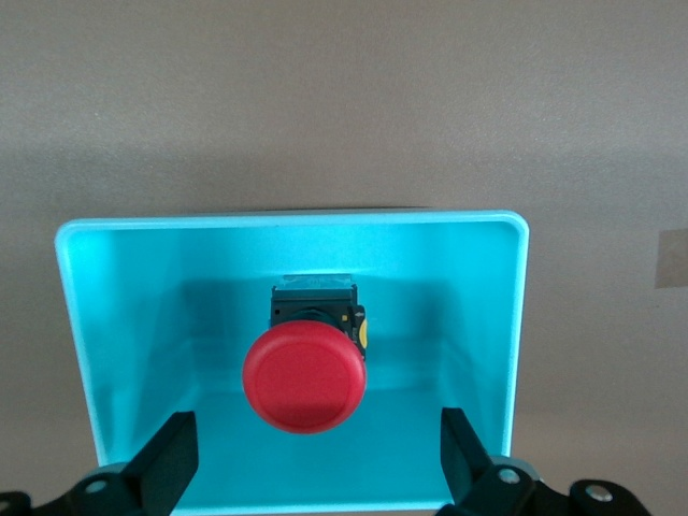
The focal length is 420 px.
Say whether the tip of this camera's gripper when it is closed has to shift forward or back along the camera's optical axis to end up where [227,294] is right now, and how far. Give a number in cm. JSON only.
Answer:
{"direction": "forward", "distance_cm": 3.9}

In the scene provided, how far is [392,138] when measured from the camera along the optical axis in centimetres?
18.8

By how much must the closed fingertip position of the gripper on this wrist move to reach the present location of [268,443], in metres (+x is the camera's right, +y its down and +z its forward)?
(-0.024, 0.016, 0.016)

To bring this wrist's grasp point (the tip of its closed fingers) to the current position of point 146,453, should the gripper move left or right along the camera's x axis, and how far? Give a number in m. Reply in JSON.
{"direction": "left", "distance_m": 0.048}

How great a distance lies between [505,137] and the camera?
18.8 cm

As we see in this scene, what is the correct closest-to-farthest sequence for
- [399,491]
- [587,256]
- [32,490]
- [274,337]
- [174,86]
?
[274,337], [399,491], [174,86], [587,256], [32,490]

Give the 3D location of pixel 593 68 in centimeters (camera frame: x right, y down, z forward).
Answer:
(10.9, -8.6, 18.2)

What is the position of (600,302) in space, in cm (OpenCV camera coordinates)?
(12.7, 2.0, 20.8)

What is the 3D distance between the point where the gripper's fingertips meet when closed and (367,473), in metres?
0.028

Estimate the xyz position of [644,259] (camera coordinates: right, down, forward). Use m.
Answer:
(0.146, -0.002, 0.203)

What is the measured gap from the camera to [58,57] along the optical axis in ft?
0.585

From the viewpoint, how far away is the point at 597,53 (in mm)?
181

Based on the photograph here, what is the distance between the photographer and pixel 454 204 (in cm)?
19.5

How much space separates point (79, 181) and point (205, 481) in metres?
0.144

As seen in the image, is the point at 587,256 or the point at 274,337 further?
the point at 587,256

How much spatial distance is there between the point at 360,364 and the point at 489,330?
0.054 m

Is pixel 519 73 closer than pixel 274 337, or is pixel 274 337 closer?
pixel 274 337

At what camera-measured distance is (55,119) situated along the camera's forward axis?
7.25 inches

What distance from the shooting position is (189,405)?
202 mm

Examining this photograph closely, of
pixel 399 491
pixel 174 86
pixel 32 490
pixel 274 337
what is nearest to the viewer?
pixel 274 337

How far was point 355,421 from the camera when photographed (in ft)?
0.634

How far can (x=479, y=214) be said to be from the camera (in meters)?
0.126

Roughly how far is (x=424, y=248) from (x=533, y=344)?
78 mm

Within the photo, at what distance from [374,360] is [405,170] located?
0.314 feet

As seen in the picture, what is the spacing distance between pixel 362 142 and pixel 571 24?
0.102 metres

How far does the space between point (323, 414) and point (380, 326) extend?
0.276 ft

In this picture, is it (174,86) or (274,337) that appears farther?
(174,86)
